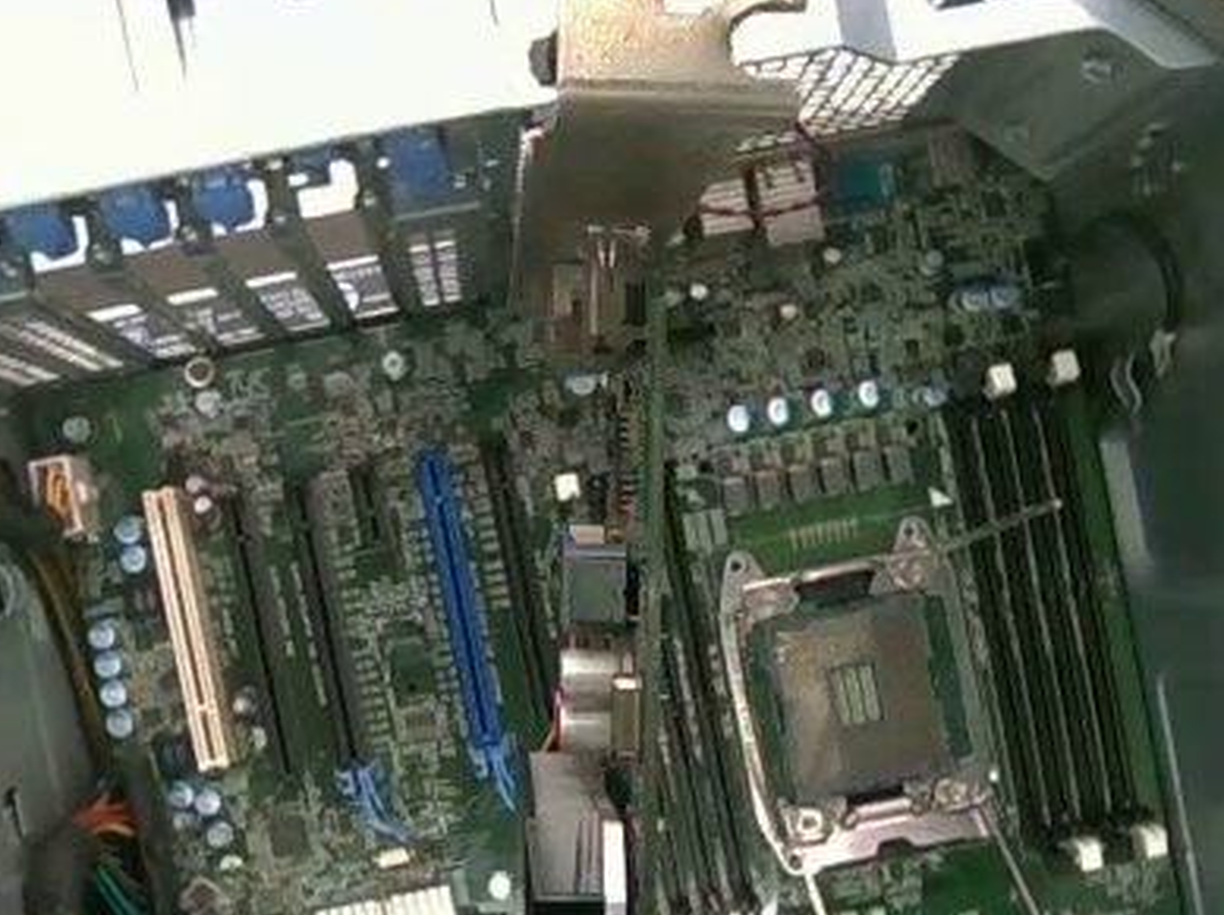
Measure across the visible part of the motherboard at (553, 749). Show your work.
True size ≈ 30.5 cm
Edge pixels: (175, 854), (1118, 594)
Size in the image = sqrt((1118 - 175)^2 + (854 - 594)^2) = 978 px
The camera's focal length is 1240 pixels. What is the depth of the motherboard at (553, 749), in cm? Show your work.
Distance = focal length * true size / size in the image = 1240 * 30.5 / 978 = 38.7 cm
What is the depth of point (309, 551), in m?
0.381
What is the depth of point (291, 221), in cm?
27.5
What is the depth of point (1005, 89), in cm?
30.6
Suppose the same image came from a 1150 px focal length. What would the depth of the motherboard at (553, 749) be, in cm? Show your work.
Distance = focal length * true size / size in the image = 1150 * 30.5 / 978 = 35.9 cm
